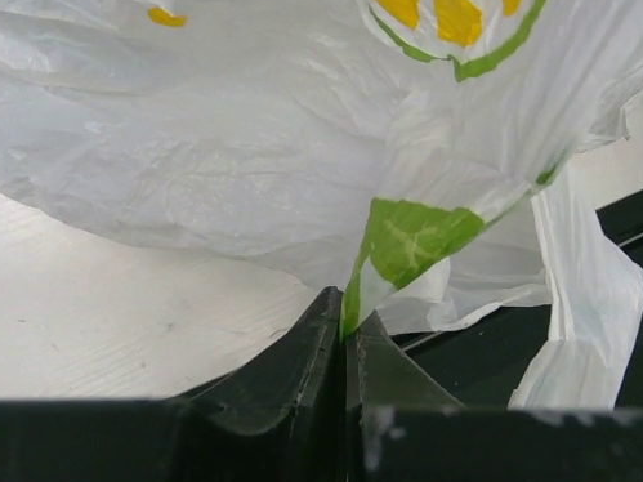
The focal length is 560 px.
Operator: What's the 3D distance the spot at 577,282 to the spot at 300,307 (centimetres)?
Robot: 19.8 centimetres
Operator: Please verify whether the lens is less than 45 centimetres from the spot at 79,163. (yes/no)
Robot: Yes
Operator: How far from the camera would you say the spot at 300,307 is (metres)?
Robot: 0.327 metres
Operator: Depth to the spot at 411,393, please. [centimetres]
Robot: 8.0 centimetres
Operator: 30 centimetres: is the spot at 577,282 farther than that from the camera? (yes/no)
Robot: No
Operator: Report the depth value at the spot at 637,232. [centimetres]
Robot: 36.4 centimetres
